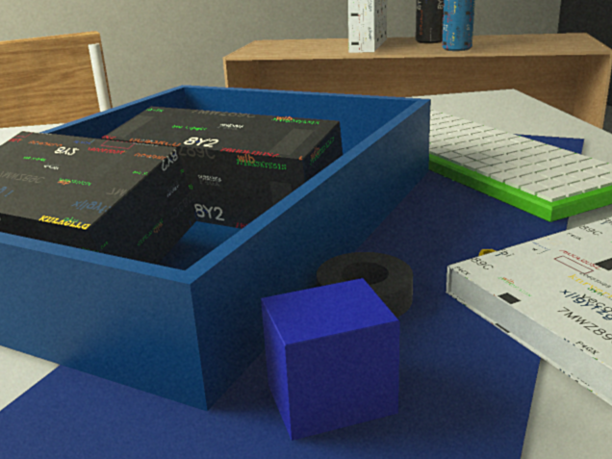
Input: Of the box at (93, 194) and the block at (331, 357), which has the smaller depth?
Output: block
Input: How far away from the viewer does the keyboard at (518, 168) sit? (Unit: mm) Roughly is fine. Just the number.
Output: 595
Input: What's the camera's distance to the surface at (250, 47)? (Unit: mm) Roughly is fine. Just the number.
Output: 1608
Input: Need the farther of the surface at (153, 431) and the surface at (609, 223) from the camera.
Output: surface at (609, 223)
Input: which is deeper the surface at (469, 448) or the surface at (466, 76)
Output: surface at (466, 76)
Input: depth from camera for the surface at (118, 446)
(Unit: mm) Roughly is fine. Just the number.
Output: 306
